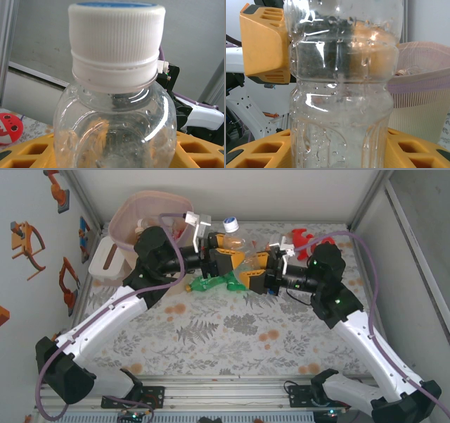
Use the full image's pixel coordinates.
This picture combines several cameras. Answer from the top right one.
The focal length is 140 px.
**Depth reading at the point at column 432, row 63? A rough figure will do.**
47 cm.

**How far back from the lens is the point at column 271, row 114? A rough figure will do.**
80 cm.

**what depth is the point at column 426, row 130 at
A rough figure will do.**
41 cm.

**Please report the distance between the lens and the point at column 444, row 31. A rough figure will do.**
62 cm.

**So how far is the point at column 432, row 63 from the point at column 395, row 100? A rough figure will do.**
23 cm.

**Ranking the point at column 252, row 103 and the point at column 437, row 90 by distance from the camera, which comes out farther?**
The point at column 252, row 103.

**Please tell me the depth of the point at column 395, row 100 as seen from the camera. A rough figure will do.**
36 cm.

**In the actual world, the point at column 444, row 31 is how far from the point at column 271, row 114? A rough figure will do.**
98 cm.

